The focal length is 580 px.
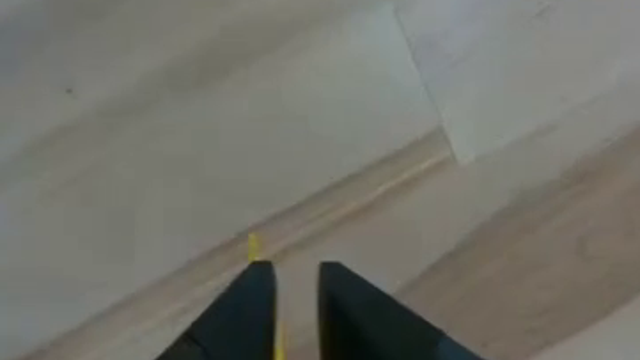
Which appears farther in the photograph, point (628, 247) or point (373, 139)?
point (628, 247)

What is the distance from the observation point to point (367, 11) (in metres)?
0.124

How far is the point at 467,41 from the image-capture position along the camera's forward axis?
0.131m

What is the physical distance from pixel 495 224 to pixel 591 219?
25mm

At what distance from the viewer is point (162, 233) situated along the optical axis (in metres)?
0.123

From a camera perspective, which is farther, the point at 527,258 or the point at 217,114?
the point at 527,258

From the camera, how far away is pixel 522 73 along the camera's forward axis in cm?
13.6

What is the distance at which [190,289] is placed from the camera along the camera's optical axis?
0.127 meters

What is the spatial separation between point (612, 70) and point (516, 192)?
0.035 m

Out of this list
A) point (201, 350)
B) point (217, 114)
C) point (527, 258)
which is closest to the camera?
point (201, 350)

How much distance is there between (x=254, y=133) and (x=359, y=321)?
57mm

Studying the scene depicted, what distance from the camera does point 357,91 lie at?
127mm

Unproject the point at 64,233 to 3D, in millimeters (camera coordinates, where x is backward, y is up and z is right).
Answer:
(-117, -11, -55)

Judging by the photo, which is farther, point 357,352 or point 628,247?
point 628,247

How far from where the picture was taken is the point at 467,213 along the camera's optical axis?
140mm

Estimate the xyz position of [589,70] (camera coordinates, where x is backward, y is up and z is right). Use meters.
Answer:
(-0.140, 0.025, 0.061)

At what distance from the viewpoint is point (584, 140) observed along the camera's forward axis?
0.471ft

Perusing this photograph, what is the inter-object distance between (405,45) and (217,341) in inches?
3.20

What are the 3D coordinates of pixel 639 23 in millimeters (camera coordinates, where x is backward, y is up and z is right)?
(-140, 35, 72)

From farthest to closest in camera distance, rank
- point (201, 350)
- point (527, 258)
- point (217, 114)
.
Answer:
point (527, 258)
point (217, 114)
point (201, 350)

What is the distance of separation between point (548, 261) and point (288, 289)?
6.6 centimetres

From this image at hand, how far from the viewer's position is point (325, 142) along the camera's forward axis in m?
0.128
